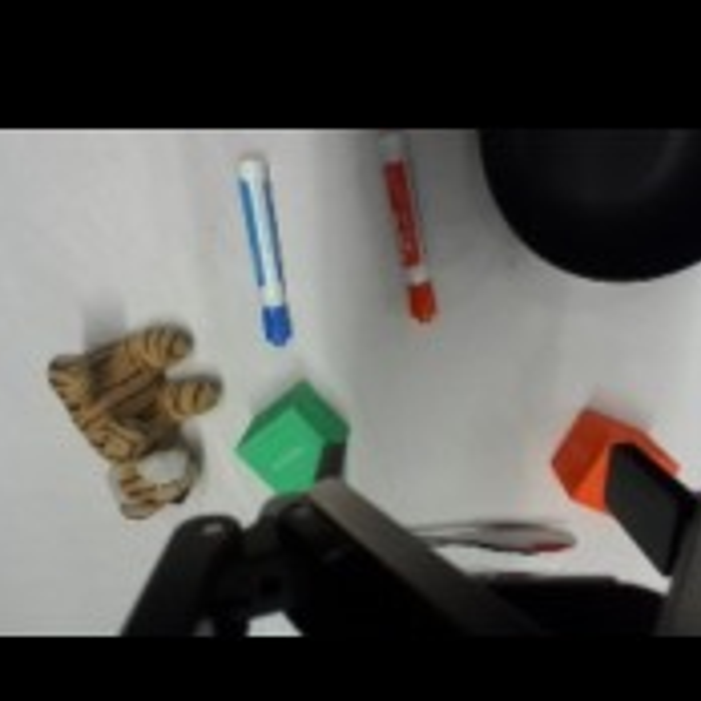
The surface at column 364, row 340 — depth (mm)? 360 mm
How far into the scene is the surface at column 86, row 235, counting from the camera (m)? 0.355 m
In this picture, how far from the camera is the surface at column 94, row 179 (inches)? 13.5 in
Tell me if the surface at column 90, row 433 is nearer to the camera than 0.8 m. yes
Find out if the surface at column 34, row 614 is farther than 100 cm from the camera no
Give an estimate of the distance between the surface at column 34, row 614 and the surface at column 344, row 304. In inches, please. 16.5 in
